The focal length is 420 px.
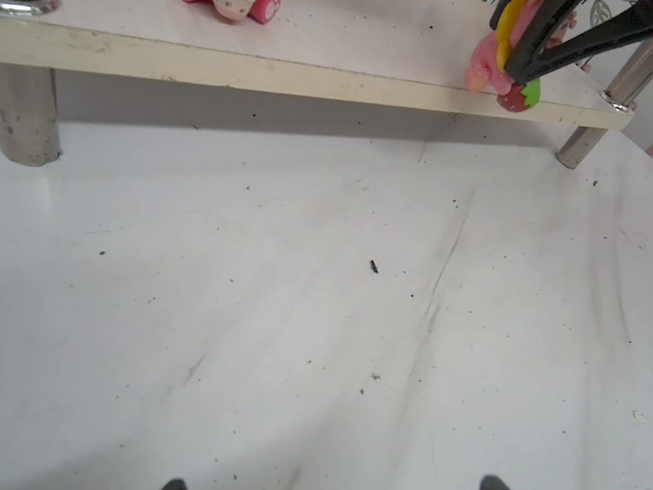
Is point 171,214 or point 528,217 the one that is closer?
point 171,214

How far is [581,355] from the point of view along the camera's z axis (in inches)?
9.63

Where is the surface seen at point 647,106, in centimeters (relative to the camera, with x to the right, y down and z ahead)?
(48.9, -19.6, 63.7)

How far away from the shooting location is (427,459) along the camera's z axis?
0.167 meters

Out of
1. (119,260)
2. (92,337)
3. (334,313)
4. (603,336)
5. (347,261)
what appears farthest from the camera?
(603,336)

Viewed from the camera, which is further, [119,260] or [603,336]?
[603,336]

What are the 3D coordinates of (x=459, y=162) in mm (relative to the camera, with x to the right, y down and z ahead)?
(111, -64, 350)

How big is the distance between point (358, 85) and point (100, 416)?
186 mm

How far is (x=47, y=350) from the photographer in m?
0.145

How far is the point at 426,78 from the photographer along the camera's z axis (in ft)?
0.843

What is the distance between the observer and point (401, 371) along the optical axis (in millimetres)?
191

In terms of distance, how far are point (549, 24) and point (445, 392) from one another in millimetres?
174

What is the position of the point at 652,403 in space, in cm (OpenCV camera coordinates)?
(19.1, 8.7, 23.9)

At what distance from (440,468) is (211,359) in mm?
101

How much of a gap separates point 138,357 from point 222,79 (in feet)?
0.387

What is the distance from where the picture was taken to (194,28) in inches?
7.53

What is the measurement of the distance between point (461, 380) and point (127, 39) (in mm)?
200

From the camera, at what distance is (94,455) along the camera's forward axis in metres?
0.130

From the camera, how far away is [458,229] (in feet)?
0.936

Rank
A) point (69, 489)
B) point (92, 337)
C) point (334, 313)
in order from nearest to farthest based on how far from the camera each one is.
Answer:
point (69, 489)
point (92, 337)
point (334, 313)

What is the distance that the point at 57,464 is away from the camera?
0.125 metres

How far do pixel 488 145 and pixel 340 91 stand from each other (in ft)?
0.731

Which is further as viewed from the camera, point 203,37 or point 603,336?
point 603,336
